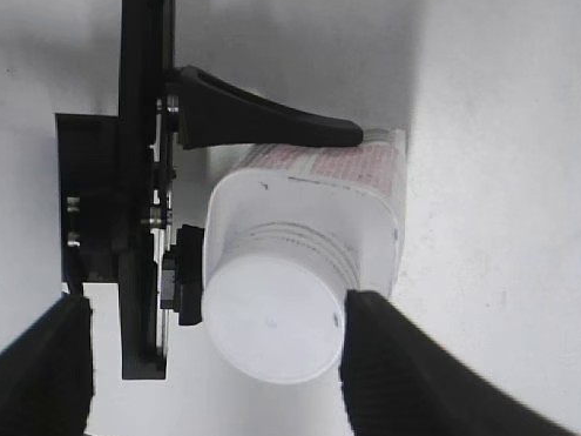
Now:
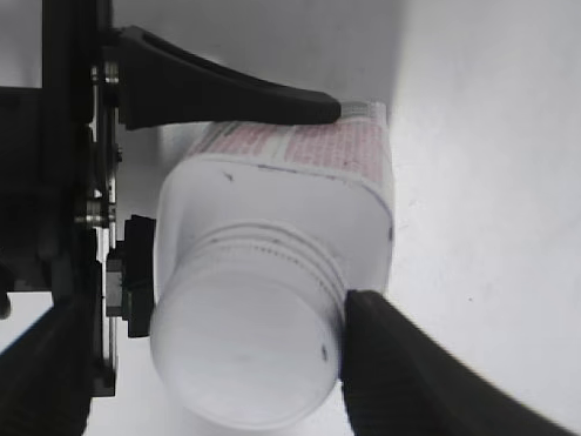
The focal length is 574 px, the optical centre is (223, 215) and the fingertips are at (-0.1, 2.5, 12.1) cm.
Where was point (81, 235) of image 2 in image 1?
[143, 237]
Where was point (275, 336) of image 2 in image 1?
[297, 306]
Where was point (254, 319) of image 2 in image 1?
[281, 291]
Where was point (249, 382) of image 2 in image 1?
[278, 340]
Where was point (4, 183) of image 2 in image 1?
[86, 190]
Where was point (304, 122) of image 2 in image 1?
[330, 145]
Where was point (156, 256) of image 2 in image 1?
[206, 249]
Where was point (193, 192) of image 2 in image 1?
[236, 197]
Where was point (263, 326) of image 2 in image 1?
[289, 297]
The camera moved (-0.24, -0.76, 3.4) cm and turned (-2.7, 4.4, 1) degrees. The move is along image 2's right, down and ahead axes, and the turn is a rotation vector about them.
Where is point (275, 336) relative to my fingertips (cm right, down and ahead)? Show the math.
Same point in image 1: (297, 306)
Lens distortion: small
Corrected for the turn = (297, 306) rotated by (2.7, -4.4, -1) degrees = (254, 277)
Disparity in y = 277 - 336 = -59 px
Pixels from centre = 277 - 215 = 62 px
Depth = (focal length · move down - pixels from centre · move ahead) / disparity = (574 · (-0.76) - 62 · 3.4) / (-59) = (-436.24 - 210.8) / (-59) = -647.04 / (-59) = 11.0 cm
Right of the camera = (x - centre x) · depth / focal length = (275 - 223) · 11.0 / 574 = 1.0 cm
Down from the camera = (y - centre y) · depth / focal length = (336 - 215) · 11.0 / 574 = 2.3 cm
From the fingertips = (right, down, depth) - fingertips = (1.0, 2.3, 11.0) - (-0.1, 2.5, 12.1) = (1.1, -0.2, -1.1) cm
Is that point where the fingertips would close? yes
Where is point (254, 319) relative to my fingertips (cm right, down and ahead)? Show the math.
Same point in image 1: (281, 291)
Lens distortion: small
Corrected for the turn = (281, 291) rotated by (2.7, -4.4, -1) degrees = (238, 263)
Disparity in y = 263 - 319 = -56 px
Pixels from centre = 263 - 215 = 48 px
Depth = (focal length · move down - pixels from centre · move ahead) / disparity = (574 · (-0.76) - 48 · 3.4) / (-56) = (-436.24 - 163.2) / (-56) = -599.44 / (-56) = 10.7 cm
Right of the camera = (x - centre x) · depth / focal length = (254 - 223) · 10.7 / 574 = 0.6 cm
Down from the camera = (y - centre y) · depth / focal length = (319 - 215) · 10.7 / 574 = 1.9 cm
From the fingertips = (right, down, depth) - fingertips = (0.6, 1.9, 10.7) - (-0.1, 2.5, 12.1) = (0.7, -0.6, -1.4) cm
Is that point where the fingertips would close? maybe
